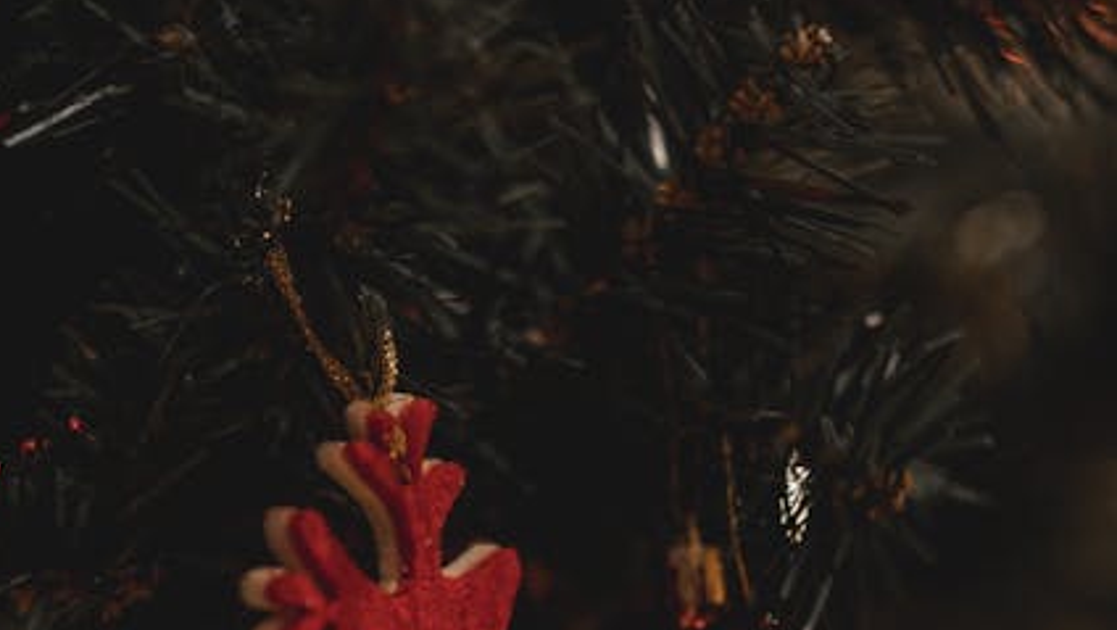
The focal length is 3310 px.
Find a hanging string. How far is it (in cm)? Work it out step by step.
Position in the image: (322, 351)
Edges: (267, 251), (391, 394)
Span in pixels = √((391 − 267)² + (394 − 251)²) = 189 px
Physical span ≈ 2.2 cm
Depth = focal length × physical span ÷ span in pixels = 3310 × 2.2 ÷ 189 = 38.5 cm
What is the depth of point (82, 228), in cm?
43.6
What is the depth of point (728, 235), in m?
0.412
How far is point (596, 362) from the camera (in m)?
0.441
